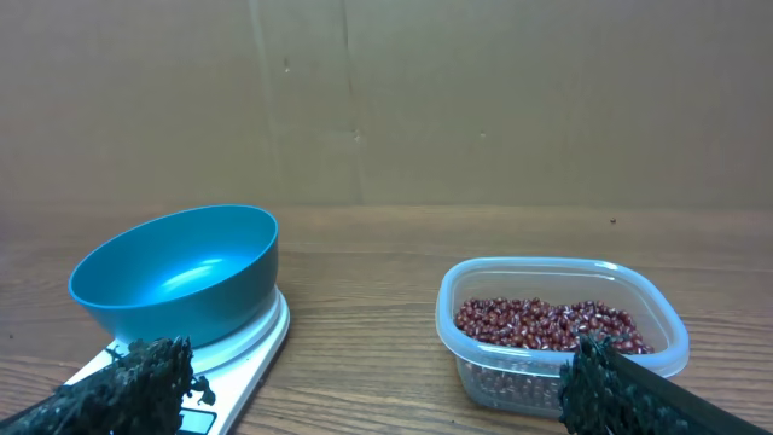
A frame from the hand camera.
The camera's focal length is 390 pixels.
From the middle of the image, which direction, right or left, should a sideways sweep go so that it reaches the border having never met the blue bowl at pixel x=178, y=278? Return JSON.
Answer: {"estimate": "right"}
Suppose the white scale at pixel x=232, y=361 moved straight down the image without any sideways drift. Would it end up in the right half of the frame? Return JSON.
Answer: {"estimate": "no"}
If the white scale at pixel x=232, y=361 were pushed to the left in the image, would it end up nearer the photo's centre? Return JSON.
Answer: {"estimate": "no"}
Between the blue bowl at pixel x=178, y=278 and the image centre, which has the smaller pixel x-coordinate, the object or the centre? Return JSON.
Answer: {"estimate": "the object"}
